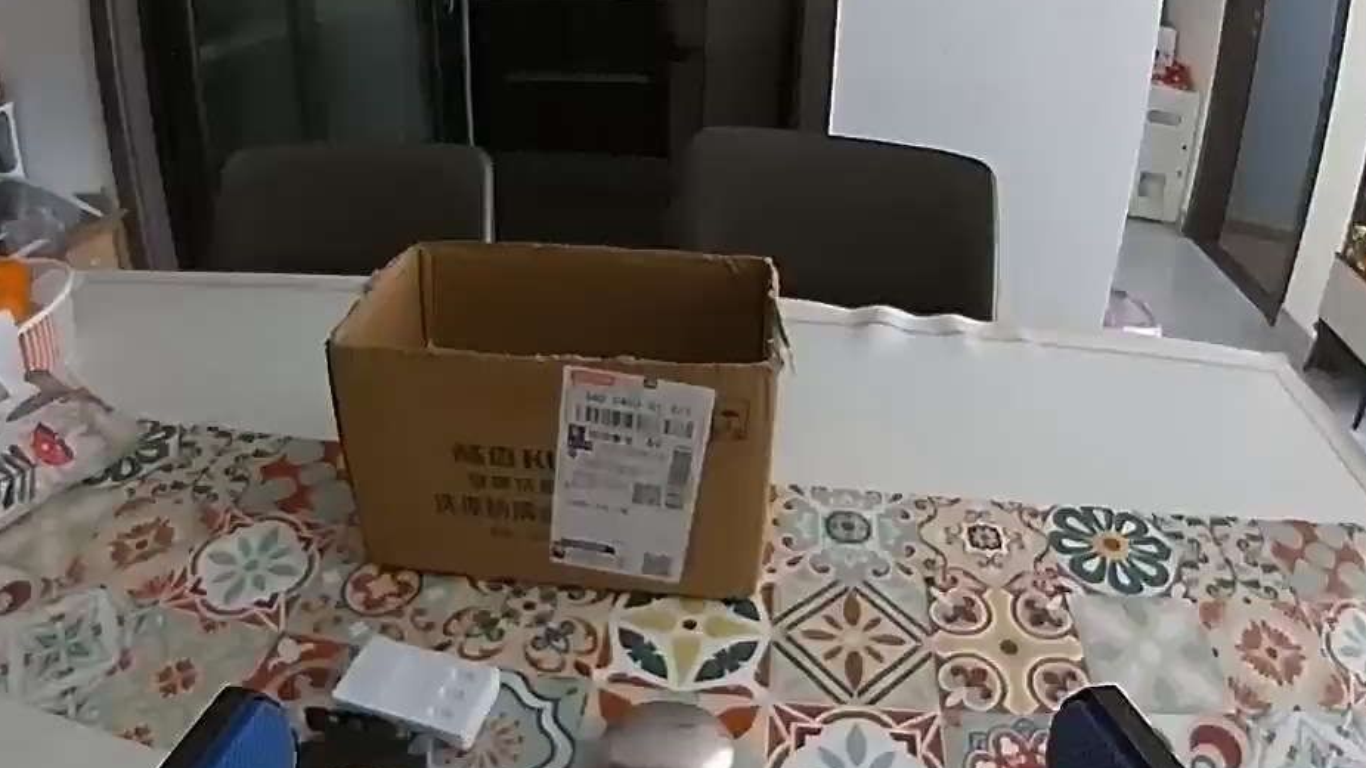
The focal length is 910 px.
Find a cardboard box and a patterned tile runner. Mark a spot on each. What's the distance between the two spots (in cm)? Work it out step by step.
Cardboard box: pixel (454, 367), depth ≈ 44.6 cm
Patterned tile runner: pixel (905, 653), depth ≈ 48.1 cm
Offset in the image plane ≈ 28.4 cm
Depth offset = 48.1 − 44.6 = 3.5 cm
Straight-line distance = √(offset in the image plane² + depth offset²) = √(28.4² + 3.5²) = 28.6 cm
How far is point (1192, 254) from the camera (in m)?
3.239
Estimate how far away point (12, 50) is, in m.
1.607
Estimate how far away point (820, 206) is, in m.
0.995
